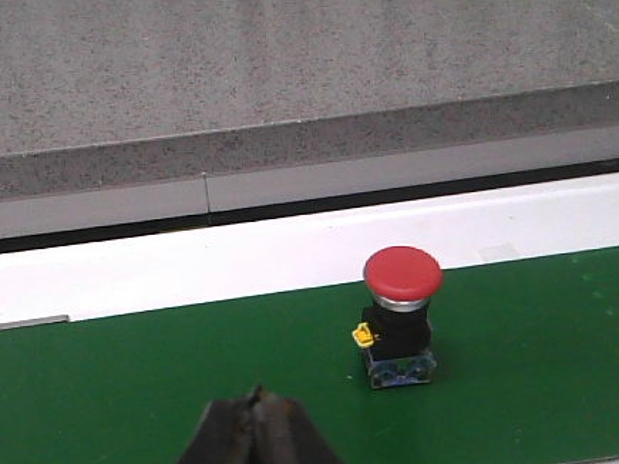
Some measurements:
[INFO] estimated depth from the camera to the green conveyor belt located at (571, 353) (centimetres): 39
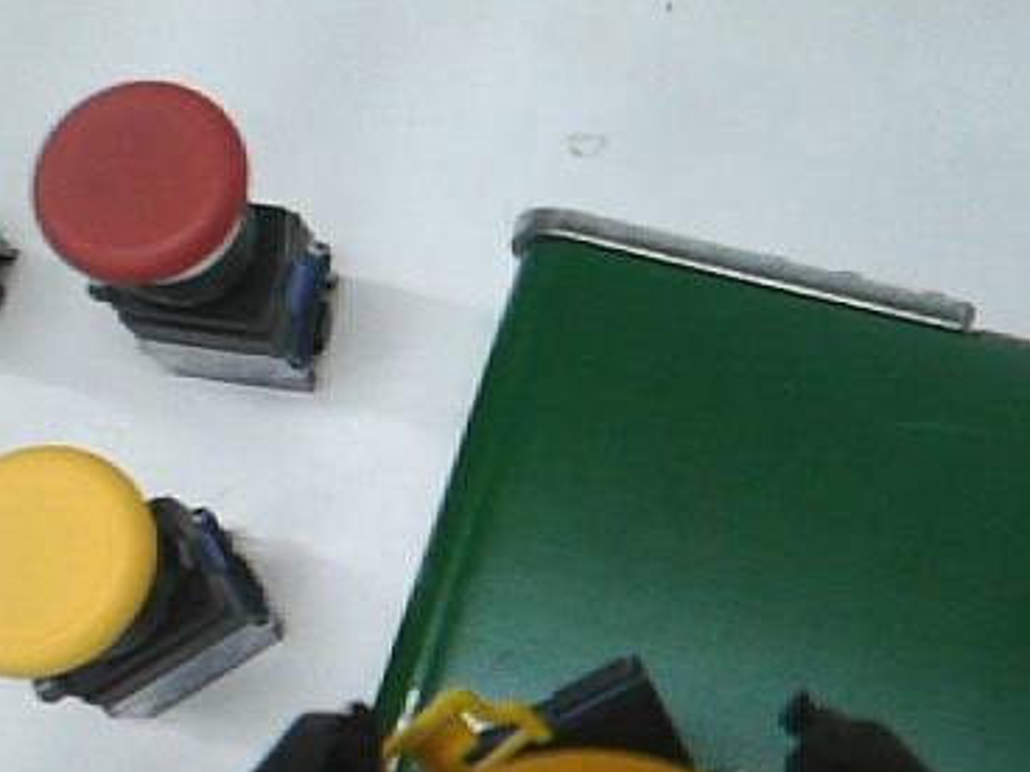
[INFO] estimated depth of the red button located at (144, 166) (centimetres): 24
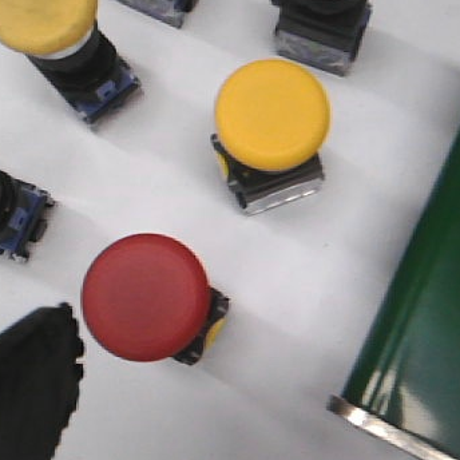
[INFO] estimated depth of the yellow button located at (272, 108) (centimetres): 21
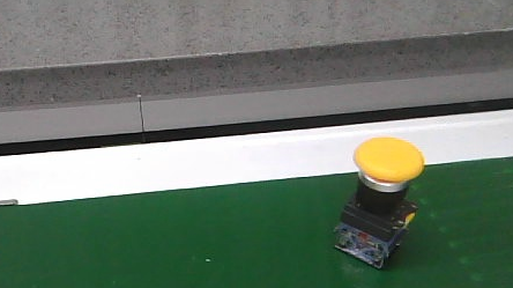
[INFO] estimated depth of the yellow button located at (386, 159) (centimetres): 33
